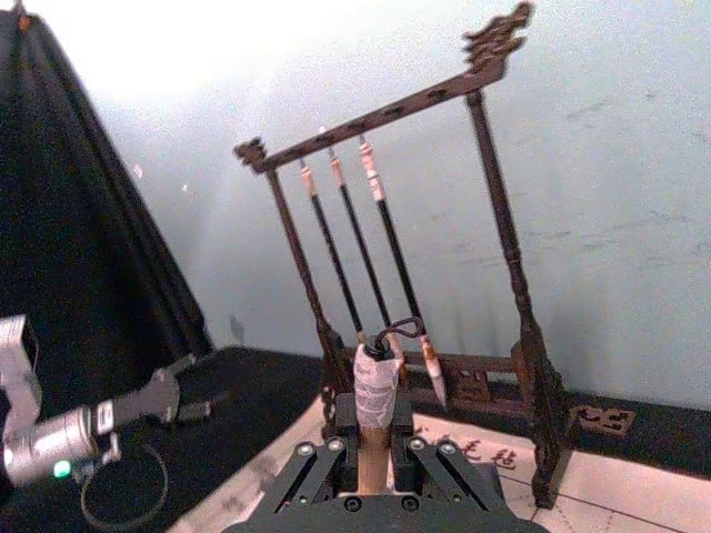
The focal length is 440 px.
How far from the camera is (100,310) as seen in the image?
986 mm

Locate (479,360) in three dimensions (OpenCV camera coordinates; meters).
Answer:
(0.116, 0.086, 0.401)

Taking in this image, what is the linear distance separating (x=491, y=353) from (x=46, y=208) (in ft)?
3.137

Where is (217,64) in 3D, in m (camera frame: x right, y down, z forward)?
(-0.208, -0.310, 0.665)

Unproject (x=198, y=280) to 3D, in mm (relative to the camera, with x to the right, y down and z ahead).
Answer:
(-363, 32, 1027)

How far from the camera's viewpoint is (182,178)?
0.877 metres

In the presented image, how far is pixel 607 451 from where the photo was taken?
1.264 feet

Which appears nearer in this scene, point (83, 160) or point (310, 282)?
point (310, 282)

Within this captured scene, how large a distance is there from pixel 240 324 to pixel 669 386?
79.1cm

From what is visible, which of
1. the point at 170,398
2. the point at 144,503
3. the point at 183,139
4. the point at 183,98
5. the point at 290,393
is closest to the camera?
the point at 170,398

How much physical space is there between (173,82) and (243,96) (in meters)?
0.193

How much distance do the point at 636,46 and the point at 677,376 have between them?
294 millimetres

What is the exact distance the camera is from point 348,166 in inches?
22.41

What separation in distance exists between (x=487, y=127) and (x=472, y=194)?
157 millimetres

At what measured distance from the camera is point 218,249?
0.901 metres

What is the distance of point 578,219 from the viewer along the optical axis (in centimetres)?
40.7

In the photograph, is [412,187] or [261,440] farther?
[261,440]

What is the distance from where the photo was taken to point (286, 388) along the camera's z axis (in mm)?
727

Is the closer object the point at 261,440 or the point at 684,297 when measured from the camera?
the point at 684,297

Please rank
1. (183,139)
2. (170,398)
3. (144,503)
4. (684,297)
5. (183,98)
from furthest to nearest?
1. (183,139)
2. (183,98)
3. (144,503)
4. (170,398)
5. (684,297)

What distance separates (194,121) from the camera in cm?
76.8

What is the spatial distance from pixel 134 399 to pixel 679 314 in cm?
56.5

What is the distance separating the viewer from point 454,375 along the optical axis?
0.428 m
